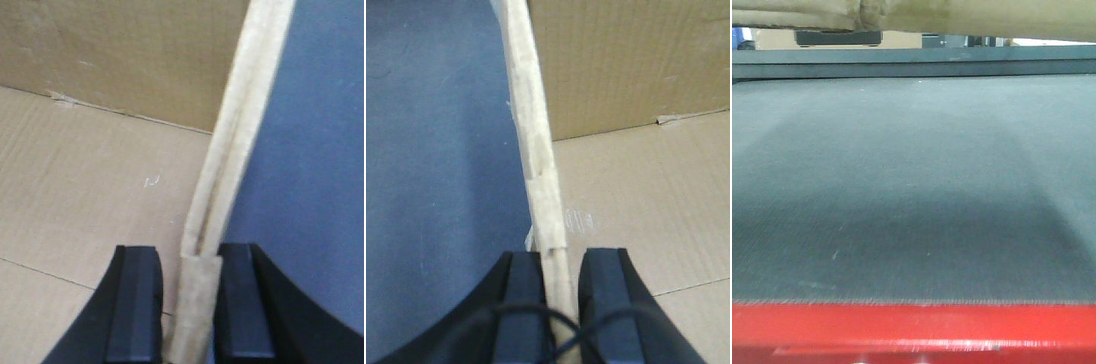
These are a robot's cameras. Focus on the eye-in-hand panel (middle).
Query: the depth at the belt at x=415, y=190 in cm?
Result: The belt at x=415, y=190 sits about 54.8 centimetres away.
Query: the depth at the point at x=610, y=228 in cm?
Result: The point at x=610, y=228 sits about 30.2 centimetres away.
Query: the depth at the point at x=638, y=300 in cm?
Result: The point at x=638, y=300 sits about 8.2 centimetres away.
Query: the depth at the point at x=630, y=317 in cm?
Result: The point at x=630, y=317 sits about 7.6 centimetres away.
